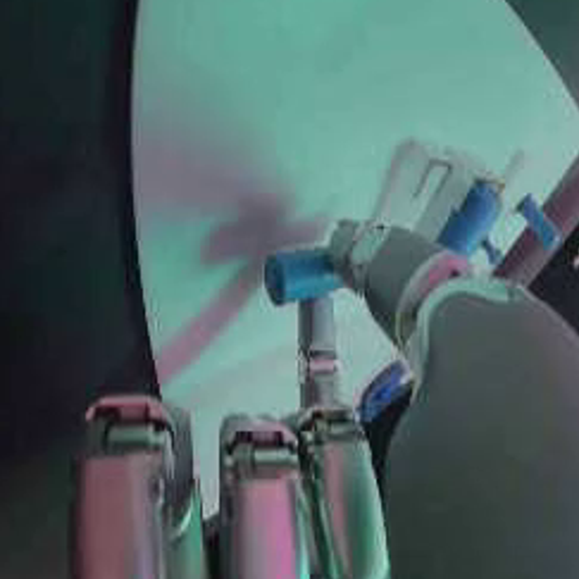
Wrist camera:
The spot at pixel <530, 63> and the spot at pixel <156, 225> differ in depth, and the closer of them is the spot at pixel <156, 225>.
The spot at pixel <430, 70> and the spot at pixel <177, 363> differ in depth, and the closer of them is the spot at pixel <430, 70>.
The spot at pixel <375, 360> and the spot at pixel <327, 232> differ in depth, and the closer of them is the spot at pixel <327, 232>.
From where the picture was taken, the spot at pixel <465, 34> is about 4 inches away.
